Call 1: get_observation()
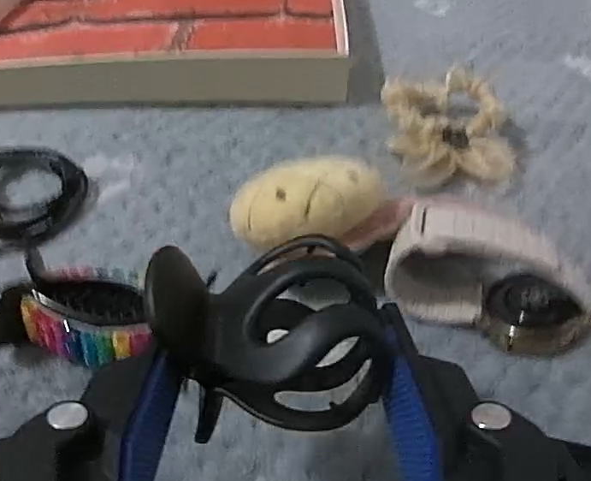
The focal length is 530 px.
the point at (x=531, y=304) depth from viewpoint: 18.9 cm
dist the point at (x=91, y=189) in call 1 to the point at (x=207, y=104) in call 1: 9.5 cm
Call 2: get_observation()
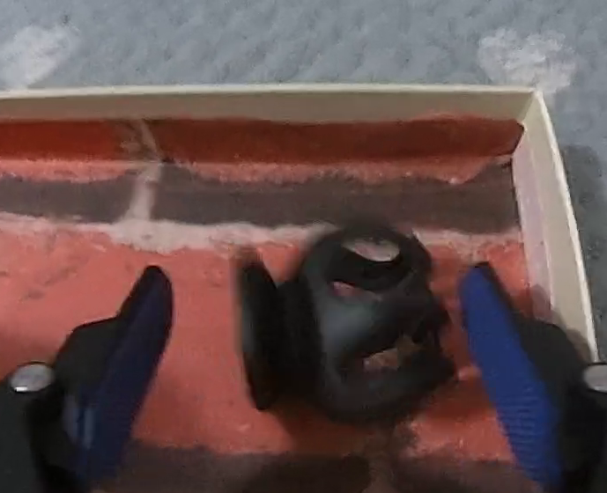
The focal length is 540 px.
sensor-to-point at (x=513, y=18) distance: 18.7 cm
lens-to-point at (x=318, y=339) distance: 11.1 cm
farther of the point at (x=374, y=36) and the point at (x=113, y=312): the point at (x=374, y=36)
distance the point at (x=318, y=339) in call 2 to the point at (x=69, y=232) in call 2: 9.7 cm
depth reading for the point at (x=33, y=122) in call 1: 30.3 cm
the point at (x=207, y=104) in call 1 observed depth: 31.4 cm
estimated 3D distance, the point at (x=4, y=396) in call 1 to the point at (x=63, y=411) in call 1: 12.4 cm
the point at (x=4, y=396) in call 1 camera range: 17.1 cm
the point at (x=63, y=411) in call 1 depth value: 7.6 cm
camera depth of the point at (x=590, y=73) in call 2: 17.2 cm
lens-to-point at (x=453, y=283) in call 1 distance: 20.7 cm
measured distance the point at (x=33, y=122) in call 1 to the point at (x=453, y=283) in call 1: 26.7 cm
